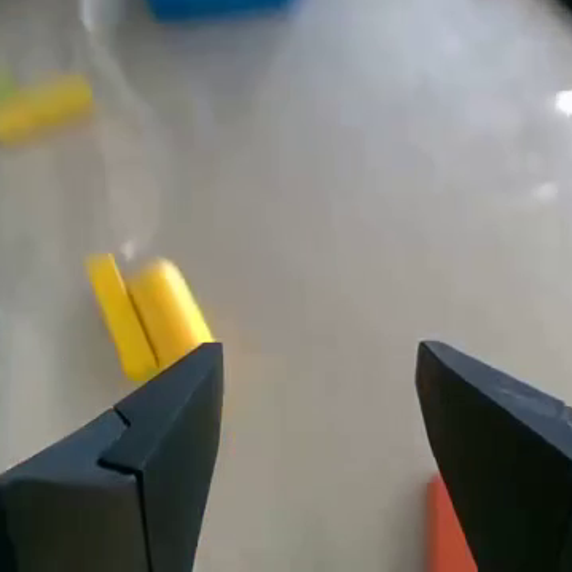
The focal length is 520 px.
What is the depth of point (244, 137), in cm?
36.7
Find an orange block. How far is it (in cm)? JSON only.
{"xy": [443, 534], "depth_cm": 21.4}
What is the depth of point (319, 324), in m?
0.285
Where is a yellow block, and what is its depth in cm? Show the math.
Location: (171, 317)
Endpoints: (142, 322), (192, 299)
Span in the image = √((192 - 142)² + (322 - 299)²) = 55 px
Physical span ≈ 2.8 cm
Distance = focal length · physical span / span in the image = 520 · 2.8 / 55 = 26.5 cm
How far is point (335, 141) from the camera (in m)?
0.365
